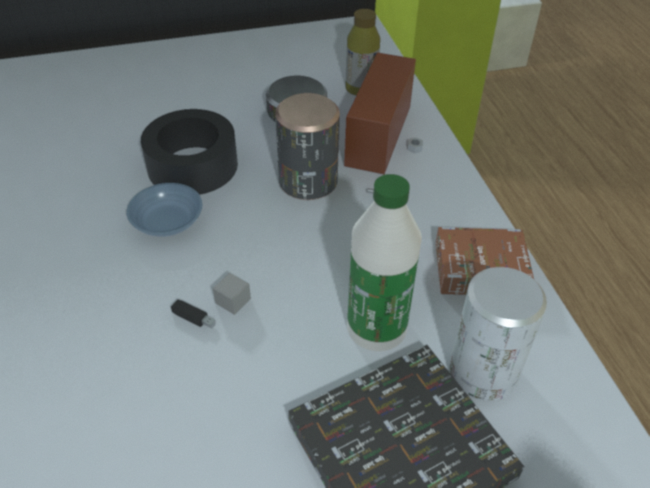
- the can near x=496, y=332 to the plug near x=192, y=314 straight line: 0.308m
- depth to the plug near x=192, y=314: 0.699m
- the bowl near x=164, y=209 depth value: 0.818m
